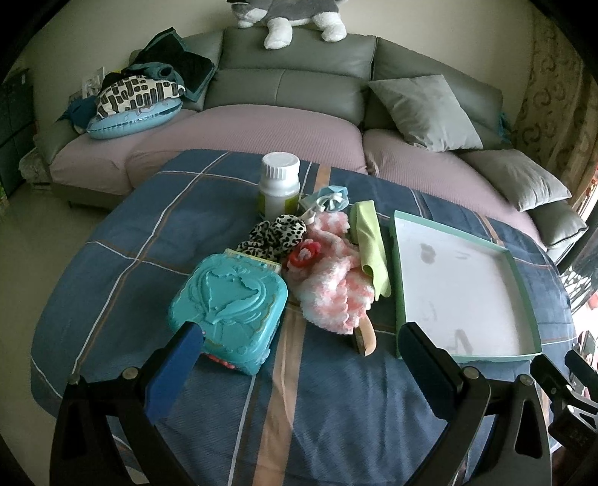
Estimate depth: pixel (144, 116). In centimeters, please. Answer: 62.6 cm
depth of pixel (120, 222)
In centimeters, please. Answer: 29.2 cm
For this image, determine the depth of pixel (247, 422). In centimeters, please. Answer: 15.1 cm
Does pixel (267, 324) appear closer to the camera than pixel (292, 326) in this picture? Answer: yes
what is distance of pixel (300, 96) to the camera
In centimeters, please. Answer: 85.6 cm
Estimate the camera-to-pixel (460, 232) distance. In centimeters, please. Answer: 33.4 cm
